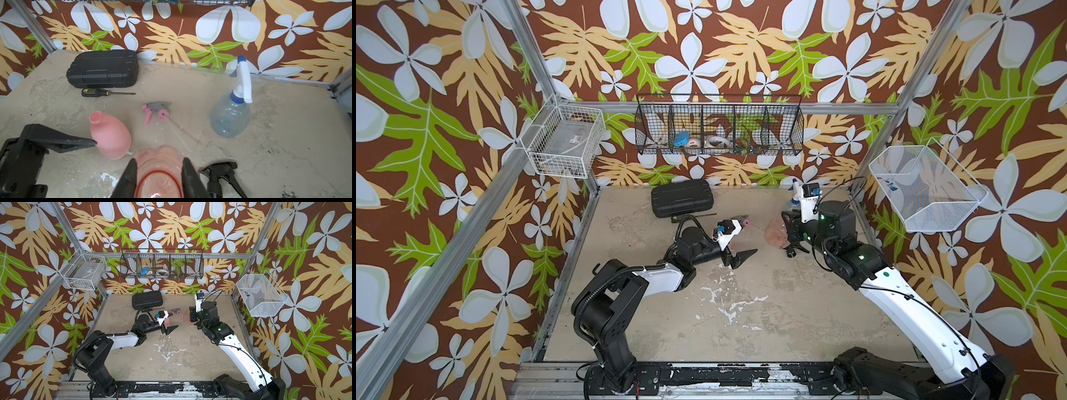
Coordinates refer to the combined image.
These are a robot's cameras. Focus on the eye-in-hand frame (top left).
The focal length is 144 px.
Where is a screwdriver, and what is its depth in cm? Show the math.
Pixel: (106, 92)
Endpoints: (81, 92), (135, 94)
Apparent span = √((135 − 81)² + (94 − 92)²) = 54 px
Actual span ≈ 19.0 cm
Depth = focal length × actual span / apparent span = 144 × 19.0 / 54 = 50.7 cm
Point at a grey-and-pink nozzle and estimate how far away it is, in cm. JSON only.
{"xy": [156, 109], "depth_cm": 45.0}
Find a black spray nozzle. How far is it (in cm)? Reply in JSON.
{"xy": [214, 176], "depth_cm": 32.4}
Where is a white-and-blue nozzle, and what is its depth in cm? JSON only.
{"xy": [242, 81], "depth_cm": 28.1}
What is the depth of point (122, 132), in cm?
35.9
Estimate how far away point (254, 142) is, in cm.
37.8
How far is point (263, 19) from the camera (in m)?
0.403
